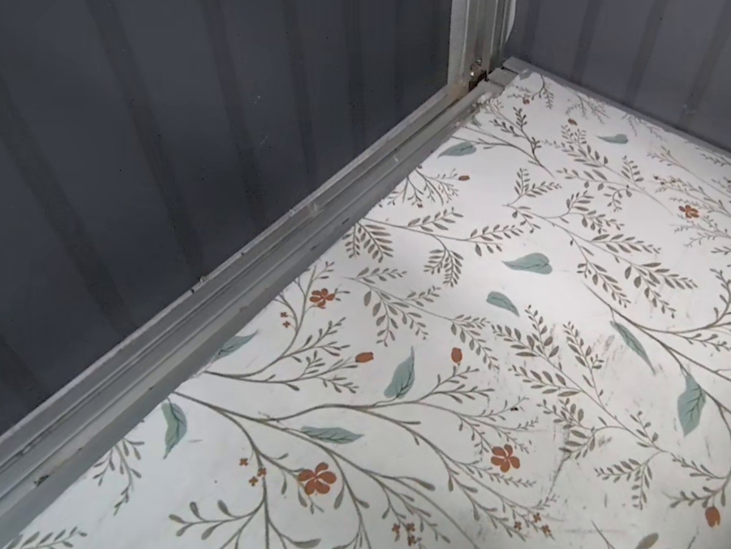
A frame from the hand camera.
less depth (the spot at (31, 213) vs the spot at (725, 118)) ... spot at (31, 213)
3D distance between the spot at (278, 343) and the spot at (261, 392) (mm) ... 29
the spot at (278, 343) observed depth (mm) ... 311
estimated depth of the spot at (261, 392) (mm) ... 292
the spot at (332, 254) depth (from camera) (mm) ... 354
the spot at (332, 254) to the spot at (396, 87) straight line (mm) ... 213
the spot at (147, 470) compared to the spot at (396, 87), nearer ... spot at (147, 470)
